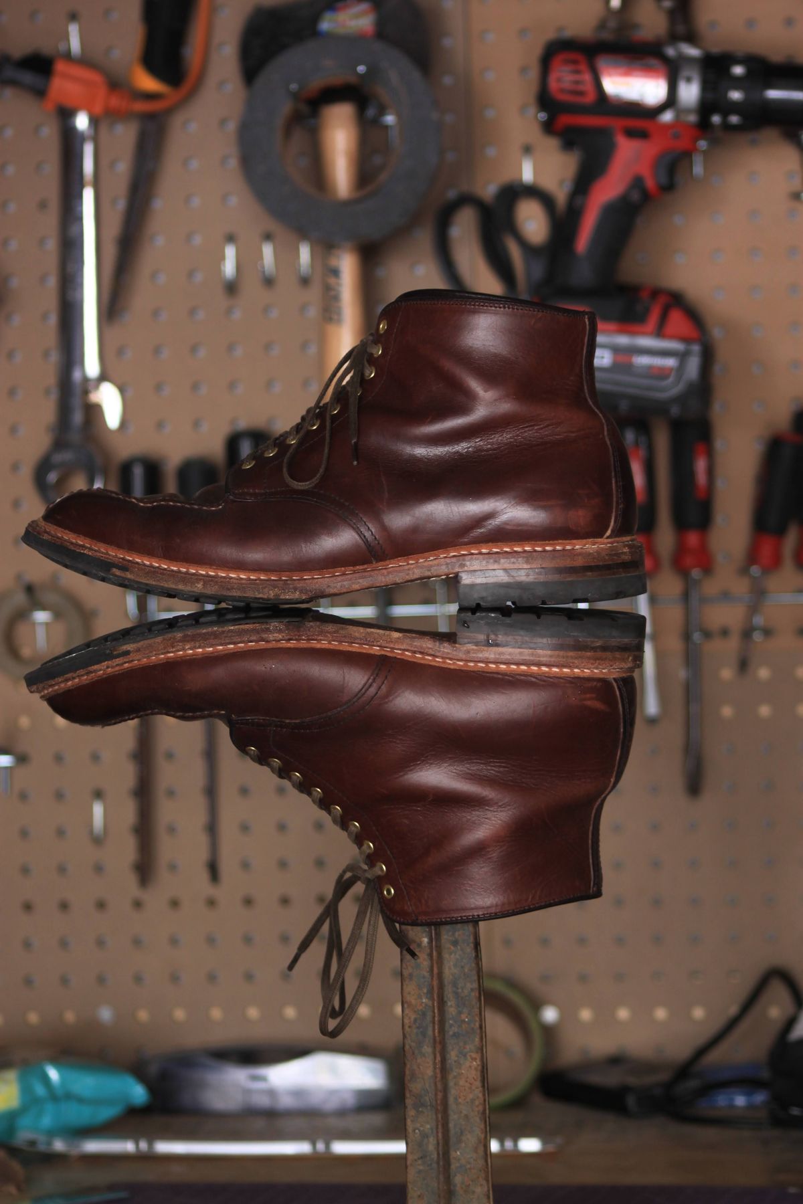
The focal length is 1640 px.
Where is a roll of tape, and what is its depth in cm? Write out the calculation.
Position in the image: (312, 81)
Endpoints: (324, 37), (360, 242)
Size in the image = √((360 − 324)² + (242 − 37)²) = 208 px
True size ≈ 13.1 cm
Depth = focal length × true size / size in the image = 1640 × 13.1 / 208 = 103.3 cm
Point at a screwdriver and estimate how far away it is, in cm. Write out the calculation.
Position in the image: (142, 487)
Endpoints: (142, 455), (146, 885)
Size in the image = √((146 − 142)² + (885 − 455)²) = 430 px
True size ≈ 28.7 cm
Depth = focal length × true size / size in the image = 1640 × 28.7 / 430 = 109.5 cm
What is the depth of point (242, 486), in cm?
72.7
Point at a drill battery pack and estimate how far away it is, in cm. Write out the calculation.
Position in the image: (647, 352)
Endpoints: (599, 293), (700, 417)
Size in the image = √((700 − 599)² + (417 − 293)²) = 160 px
True size ≈ 10.1 cm
Depth = focal length × true size / size in the image = 1640 × 10.1 / 160 = 103.5 cm
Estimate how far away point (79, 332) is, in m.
1.110
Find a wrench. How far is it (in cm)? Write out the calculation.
Position in the image: (78, 314)
Endpoints: (60, 495), (75, 22)
Size in the image = √((75 − 60)² + (495 − 22)²) = 473 px
True size ≈ 32.1 cm
Depth = focal length × true size / size in the image = 1640 × 32.1 / 473 = 111.3 cm
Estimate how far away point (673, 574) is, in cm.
108.9
